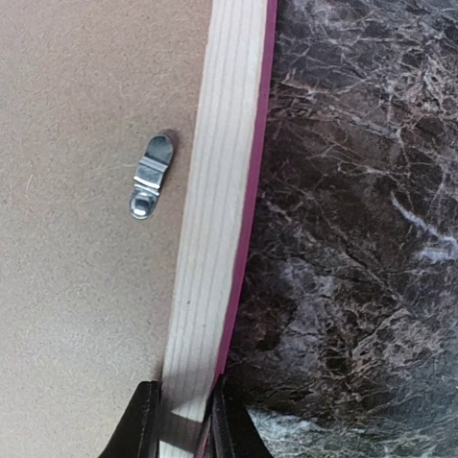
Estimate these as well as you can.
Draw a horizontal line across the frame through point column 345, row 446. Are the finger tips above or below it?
above
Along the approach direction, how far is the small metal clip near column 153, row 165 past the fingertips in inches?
1.2 in
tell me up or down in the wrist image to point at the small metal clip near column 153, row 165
up
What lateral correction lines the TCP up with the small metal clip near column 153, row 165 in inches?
left: 0.4 in
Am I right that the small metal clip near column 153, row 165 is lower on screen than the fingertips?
no
